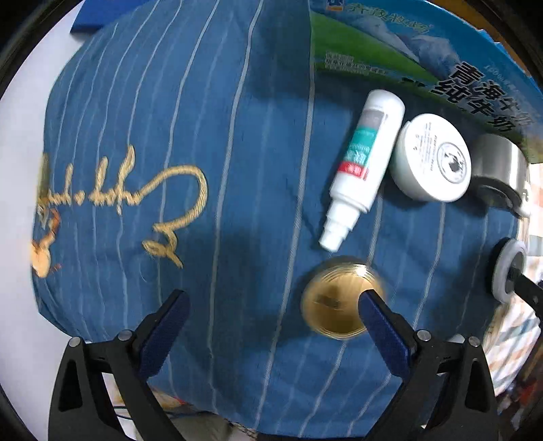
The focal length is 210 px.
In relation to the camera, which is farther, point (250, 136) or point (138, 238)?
point (138, 238)

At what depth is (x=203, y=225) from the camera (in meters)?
0.183

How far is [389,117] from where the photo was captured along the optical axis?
0.121 m

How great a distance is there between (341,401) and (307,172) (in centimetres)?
26.5

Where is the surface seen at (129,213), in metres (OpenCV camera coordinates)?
(-0.165, -0.019, 0.199)

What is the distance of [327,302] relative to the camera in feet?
0.539

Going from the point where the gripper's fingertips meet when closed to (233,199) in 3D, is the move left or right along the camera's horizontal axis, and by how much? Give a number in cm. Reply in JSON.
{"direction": "left", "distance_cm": 3.3}

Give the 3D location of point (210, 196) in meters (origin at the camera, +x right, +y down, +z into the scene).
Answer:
(-0.056, -0.030, 0.179)

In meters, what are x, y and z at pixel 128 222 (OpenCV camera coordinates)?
(-0.169, -0.009, 0.201)

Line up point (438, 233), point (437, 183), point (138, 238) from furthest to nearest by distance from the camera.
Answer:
point (138, 238) > point (438, 233) > point (437, 183)

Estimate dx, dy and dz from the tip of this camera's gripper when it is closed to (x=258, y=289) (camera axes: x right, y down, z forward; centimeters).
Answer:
(-1.3, 1.8, 5.1)

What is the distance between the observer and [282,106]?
0.517 ft

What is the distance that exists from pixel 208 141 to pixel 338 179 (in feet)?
0.394

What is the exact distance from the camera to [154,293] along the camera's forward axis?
0.206m

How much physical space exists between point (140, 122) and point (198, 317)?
231mm

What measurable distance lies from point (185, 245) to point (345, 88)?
210mm

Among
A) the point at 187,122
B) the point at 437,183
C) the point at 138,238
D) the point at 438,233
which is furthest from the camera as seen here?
the point at 138,238

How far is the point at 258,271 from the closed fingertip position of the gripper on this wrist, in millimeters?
50

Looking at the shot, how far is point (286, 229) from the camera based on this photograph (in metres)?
0.170

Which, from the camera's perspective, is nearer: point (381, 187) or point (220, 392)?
point (381, 187)

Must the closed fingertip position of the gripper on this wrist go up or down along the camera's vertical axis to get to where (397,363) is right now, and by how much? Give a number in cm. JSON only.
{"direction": "down", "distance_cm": 2.0}

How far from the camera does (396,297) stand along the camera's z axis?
15.9cm

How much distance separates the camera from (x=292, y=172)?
0.163m

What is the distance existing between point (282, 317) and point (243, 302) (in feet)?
0.129

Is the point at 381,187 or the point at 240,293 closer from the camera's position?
the point at 381,187

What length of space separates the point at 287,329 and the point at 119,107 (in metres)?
0.335

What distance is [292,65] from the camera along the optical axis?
0.149 meters
